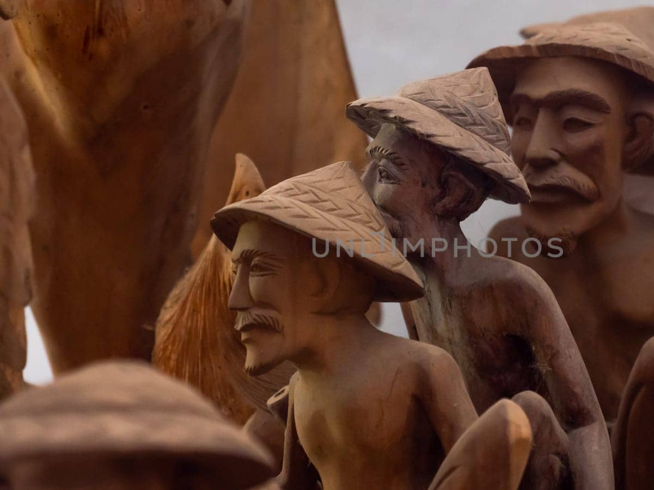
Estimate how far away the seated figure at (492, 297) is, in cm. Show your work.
Edge pixels: (410, 83), (545, 489)
Real size ≈ 26.6 cm
Size in pixels = √((545 − 410)² + (489 − 83)²) = 428 px
Focal length ≈ 3540 px
Depth = focal length × real size / size in pixels = 3540 × 26.6 / 428 = 220.0 cm
